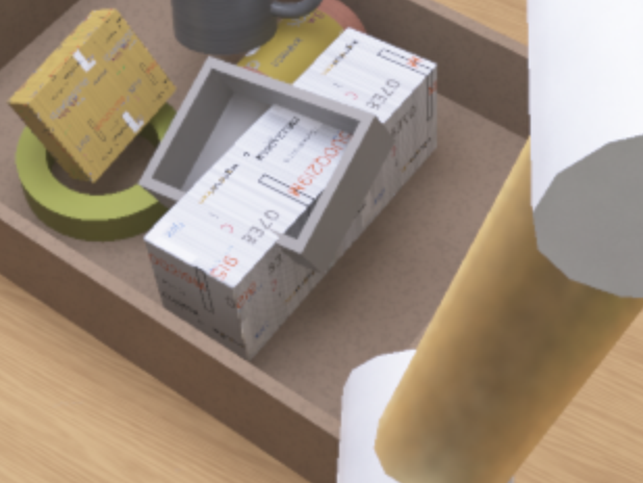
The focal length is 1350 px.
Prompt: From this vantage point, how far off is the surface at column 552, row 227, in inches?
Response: 14.0 inches

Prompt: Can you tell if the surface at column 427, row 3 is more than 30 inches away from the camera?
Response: yes

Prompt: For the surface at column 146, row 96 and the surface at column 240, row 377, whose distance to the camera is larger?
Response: the surface at column 146, row 96

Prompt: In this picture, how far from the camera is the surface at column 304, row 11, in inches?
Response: 34.5 inches

